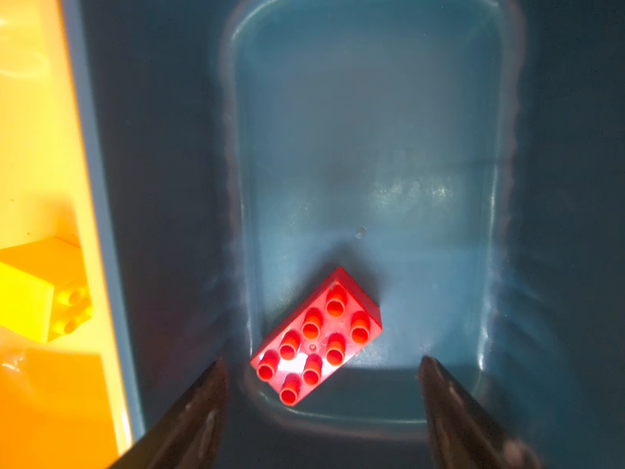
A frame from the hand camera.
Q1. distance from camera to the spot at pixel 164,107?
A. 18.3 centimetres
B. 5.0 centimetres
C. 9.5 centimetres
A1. C

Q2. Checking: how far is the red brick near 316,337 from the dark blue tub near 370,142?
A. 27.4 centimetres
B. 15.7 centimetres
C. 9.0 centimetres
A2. C

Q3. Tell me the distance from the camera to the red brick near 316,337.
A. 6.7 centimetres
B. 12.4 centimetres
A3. B

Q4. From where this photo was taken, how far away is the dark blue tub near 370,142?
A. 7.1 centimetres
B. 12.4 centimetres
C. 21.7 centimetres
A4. B

